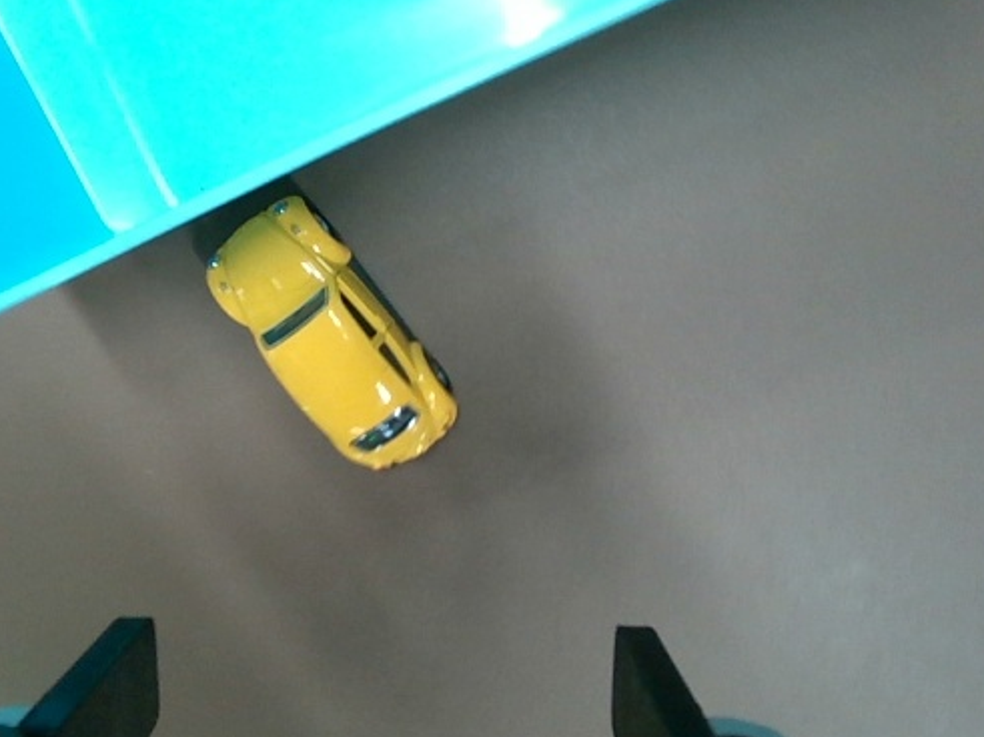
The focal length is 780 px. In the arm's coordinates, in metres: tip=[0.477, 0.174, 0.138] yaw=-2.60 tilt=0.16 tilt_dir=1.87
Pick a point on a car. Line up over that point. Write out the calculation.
Car: pixel (333, 341)
Spot straight below the gripper: (420, 458)
Gap right in the picture ≈ -0.028 m
Gap up in the picture ≈ 0.049 m
Picture right, in the arm's axes = (cos(yaw), sin(yaw)) = (cos(-2.60), sin(-2.60)) = (-0.857, -0.516)
Picture up, in the arm's axes = (-sin(yaw), cos(yaw)) = (0.516, -0.857)
Move = gap right * picture right + gap up * picture up = -0.028 * (-0.857, -0.516) + 0.049 * (0.516, -0.857) = (0.049, -0.028) m
New position = tip + move = (0.477, 0.174) + (0.049, -0.028) = (0.526, 0.146) m
Distance to move = sqrt(0.049^2 + (-0.028)^2) = 0.056 m
Lined up before the move (within 0.02 m)? 0.056 >= 0.02, so no
